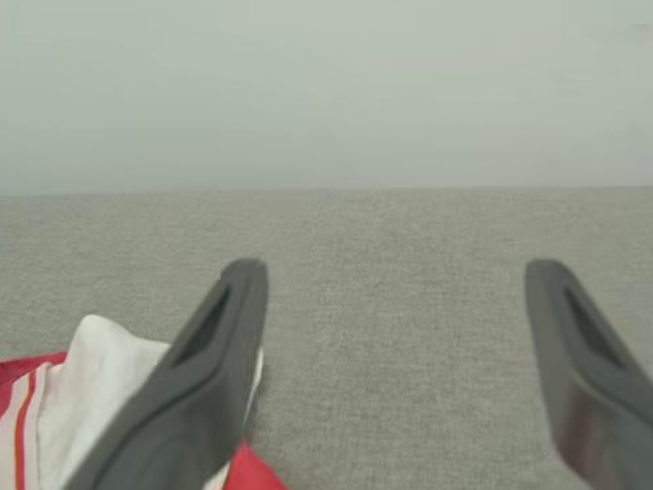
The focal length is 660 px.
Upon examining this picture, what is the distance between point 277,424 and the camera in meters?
0.28

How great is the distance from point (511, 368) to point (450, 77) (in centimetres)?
34.8

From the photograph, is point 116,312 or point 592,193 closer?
point 116,312

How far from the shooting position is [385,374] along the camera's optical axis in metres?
0.30

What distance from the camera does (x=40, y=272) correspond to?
1.354 ft

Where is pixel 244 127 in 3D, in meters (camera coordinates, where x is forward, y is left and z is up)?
(0.635, 0.079, 0.114)

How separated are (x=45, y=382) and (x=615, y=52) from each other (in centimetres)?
48.9

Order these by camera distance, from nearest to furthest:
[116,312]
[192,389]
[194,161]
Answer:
[192,389] → [116,312] → [194,161]

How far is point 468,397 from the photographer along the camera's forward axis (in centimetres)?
27.9

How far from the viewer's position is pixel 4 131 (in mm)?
690

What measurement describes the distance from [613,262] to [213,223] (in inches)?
10.08

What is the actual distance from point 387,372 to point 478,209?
171 mm

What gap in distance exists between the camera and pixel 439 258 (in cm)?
37.2

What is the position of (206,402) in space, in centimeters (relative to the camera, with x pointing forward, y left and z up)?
(8.2, 1.5, -1.9)

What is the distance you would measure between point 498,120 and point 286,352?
1.172 feet

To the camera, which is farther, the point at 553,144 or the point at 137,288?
the point at 553,144

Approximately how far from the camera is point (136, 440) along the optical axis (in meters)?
0.08

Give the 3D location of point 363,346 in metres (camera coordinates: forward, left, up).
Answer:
(0.313, -0.018, -0.049)

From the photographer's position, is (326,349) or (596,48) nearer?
(326,349)

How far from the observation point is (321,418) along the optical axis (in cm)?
28.0

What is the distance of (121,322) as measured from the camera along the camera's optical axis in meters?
0.36

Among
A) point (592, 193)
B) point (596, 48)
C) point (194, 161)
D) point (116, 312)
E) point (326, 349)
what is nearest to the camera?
point (326, 349)

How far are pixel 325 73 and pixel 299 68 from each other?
0.02 metres
